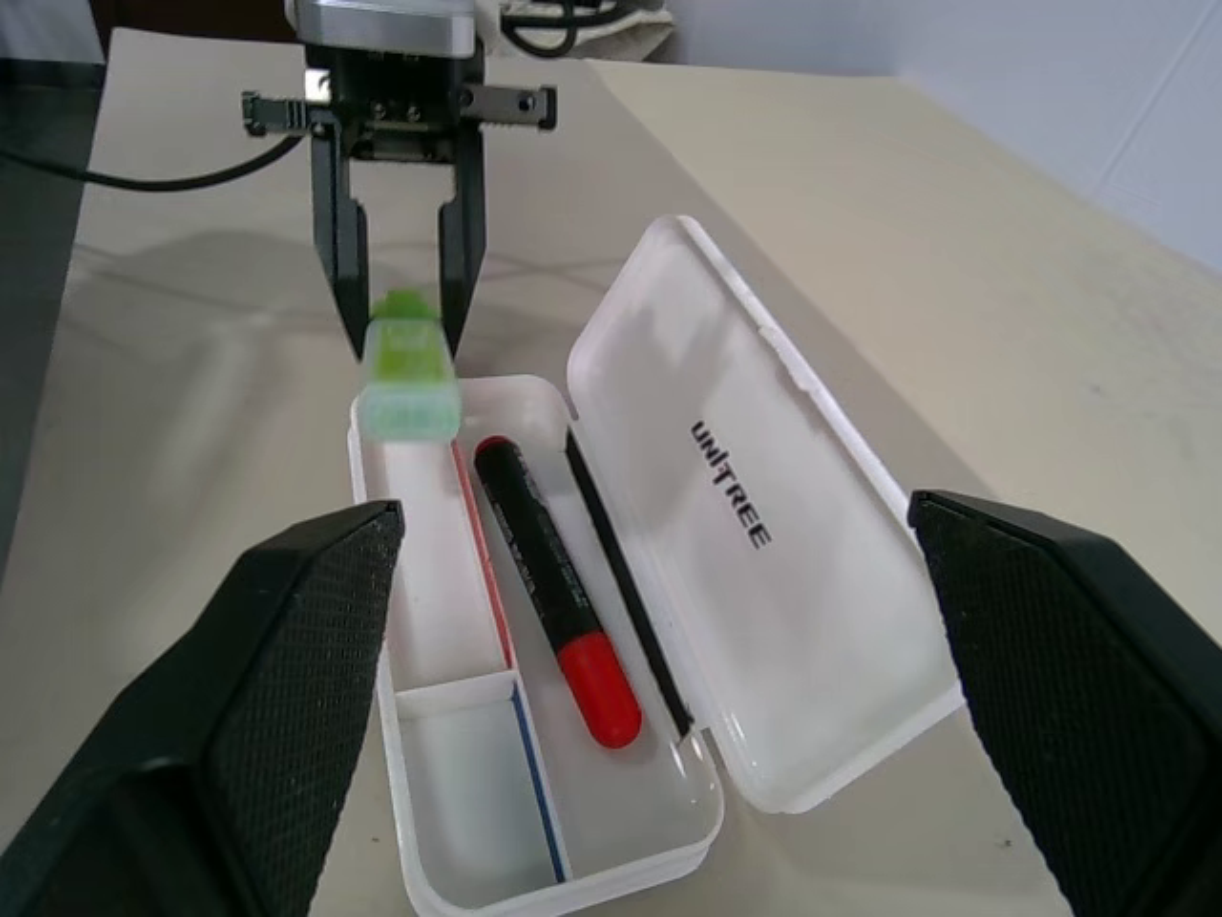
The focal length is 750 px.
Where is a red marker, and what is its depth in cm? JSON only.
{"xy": [583, 650], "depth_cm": 23.7}
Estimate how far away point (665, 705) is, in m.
0.237
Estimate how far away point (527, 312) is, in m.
0.394
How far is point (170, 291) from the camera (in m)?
0.360
